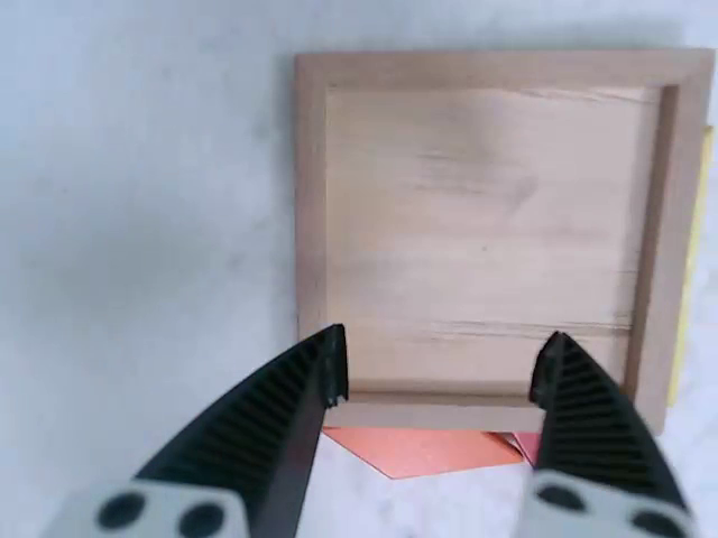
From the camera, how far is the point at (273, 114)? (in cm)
~15.7 cm
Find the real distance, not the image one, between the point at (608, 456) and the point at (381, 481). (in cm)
~12.4 cm
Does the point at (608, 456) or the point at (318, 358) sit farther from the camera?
the point at (318, 358)
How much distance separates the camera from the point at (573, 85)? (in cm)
~15.6 cm
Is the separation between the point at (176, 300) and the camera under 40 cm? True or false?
true
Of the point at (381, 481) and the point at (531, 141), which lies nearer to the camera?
the point at (531, 141)
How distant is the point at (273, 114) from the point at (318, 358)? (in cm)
~8.1 cm
